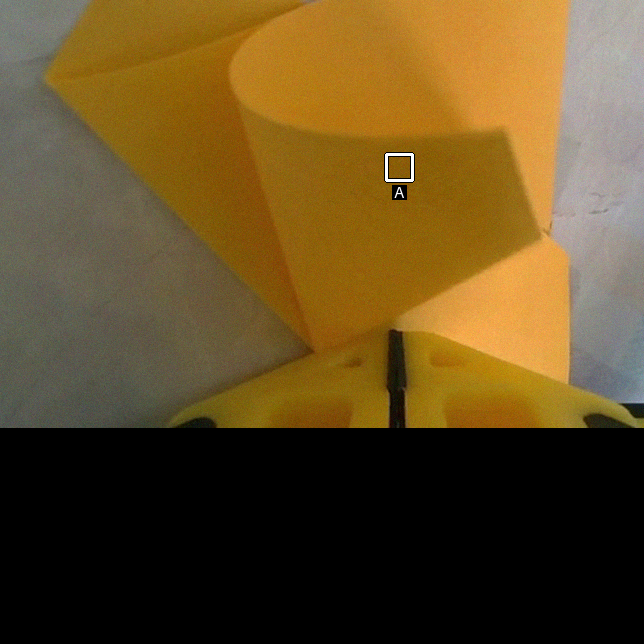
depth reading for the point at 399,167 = 6.6 centimeters.
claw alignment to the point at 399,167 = 0.0 centimeters right, then 4.2 centimeters up.
